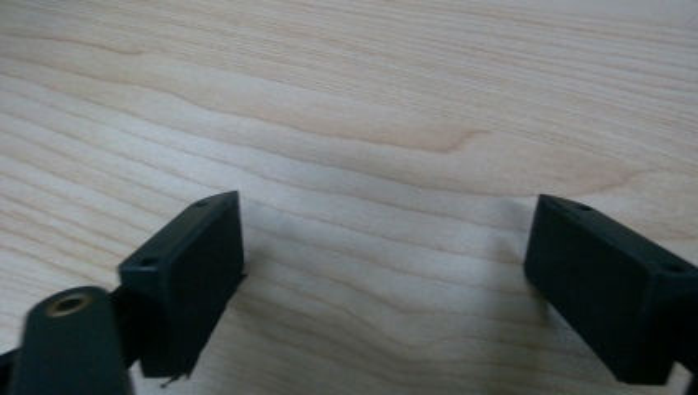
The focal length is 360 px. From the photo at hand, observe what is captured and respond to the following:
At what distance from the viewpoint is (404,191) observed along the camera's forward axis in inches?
4.44

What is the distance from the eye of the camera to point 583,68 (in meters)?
0.138

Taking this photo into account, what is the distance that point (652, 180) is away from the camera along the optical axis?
0.375 ft

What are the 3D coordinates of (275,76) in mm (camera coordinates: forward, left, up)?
(136, 28, 46)

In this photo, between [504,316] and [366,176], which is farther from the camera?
[366,176]

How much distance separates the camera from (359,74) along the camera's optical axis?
0.447 feet

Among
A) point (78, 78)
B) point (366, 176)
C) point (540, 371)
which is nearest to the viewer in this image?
point (540, 371)

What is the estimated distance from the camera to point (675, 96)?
13.1cm

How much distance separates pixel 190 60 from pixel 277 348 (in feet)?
0.375

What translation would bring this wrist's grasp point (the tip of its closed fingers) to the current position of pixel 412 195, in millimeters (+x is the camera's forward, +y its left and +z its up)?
(0, -11, 7)

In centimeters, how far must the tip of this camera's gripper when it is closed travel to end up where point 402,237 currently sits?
1.1

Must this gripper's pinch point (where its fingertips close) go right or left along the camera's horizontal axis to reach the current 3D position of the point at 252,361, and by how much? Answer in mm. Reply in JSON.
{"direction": "left", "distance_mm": 33}

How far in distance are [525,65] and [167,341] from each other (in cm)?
14.8

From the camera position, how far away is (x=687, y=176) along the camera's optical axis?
0.377ft

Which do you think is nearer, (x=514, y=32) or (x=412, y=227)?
(x=412, y=227)

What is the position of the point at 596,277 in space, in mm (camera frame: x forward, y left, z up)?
(69, -49, -16)

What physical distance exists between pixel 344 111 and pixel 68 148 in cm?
9.5

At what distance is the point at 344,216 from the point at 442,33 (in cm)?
9.2

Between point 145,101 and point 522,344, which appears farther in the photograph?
point 145,101

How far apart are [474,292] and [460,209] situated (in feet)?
0.082

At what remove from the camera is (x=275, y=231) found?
107 mm

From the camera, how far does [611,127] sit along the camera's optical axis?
12.4cm

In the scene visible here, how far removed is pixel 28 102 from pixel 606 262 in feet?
0.604

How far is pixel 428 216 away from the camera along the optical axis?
10.9cm

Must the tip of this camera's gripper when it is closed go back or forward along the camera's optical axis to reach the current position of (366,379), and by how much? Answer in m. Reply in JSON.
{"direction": "back", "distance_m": 0.024}

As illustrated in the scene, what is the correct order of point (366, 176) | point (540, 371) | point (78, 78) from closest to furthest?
point (540, 371), point (366, 176), point (78, 78)

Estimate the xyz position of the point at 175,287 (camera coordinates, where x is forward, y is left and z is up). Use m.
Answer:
(0.061, 0.029, -0.015)
